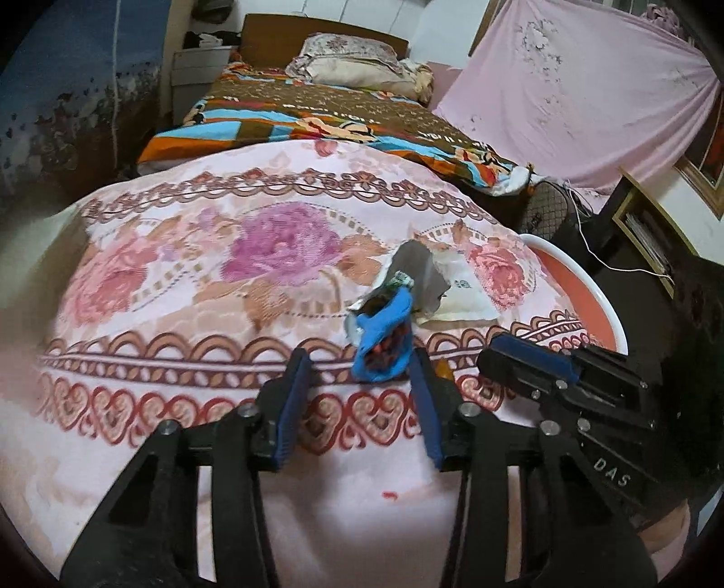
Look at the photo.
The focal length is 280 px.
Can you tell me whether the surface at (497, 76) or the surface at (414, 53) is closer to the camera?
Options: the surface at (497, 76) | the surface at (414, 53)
the surface at (497, 76)
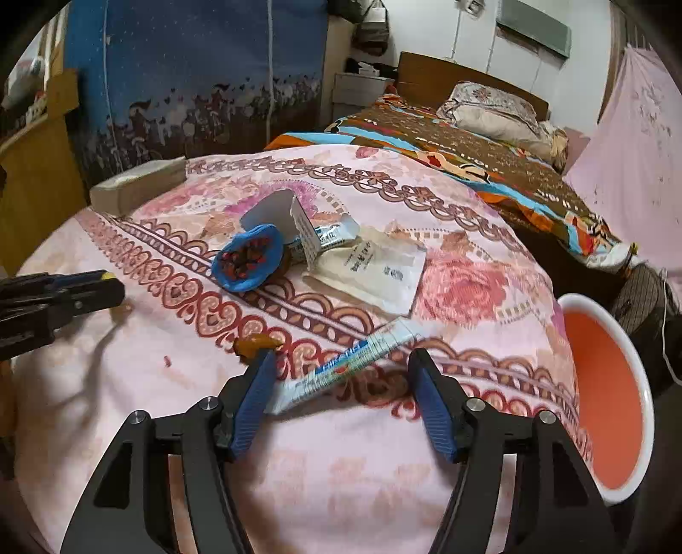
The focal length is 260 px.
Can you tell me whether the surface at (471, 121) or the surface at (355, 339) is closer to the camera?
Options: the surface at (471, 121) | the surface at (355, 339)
the surface at (355, 339)
